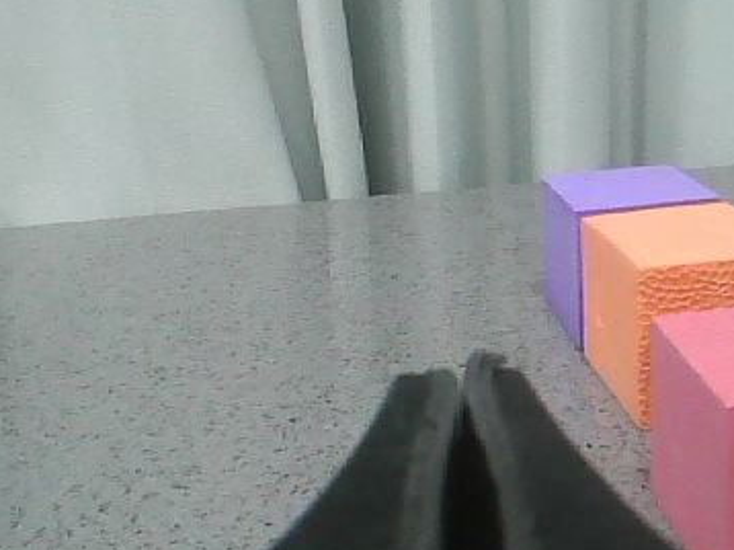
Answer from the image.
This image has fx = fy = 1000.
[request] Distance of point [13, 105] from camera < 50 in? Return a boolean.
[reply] true
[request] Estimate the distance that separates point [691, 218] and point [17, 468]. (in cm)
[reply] The distance is about 25.7 cm.
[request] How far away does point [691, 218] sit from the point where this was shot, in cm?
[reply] Around 37.2 cm.
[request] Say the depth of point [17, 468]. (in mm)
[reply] It's roughly 366 mm from the lens.
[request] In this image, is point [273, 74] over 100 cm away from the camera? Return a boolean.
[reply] false
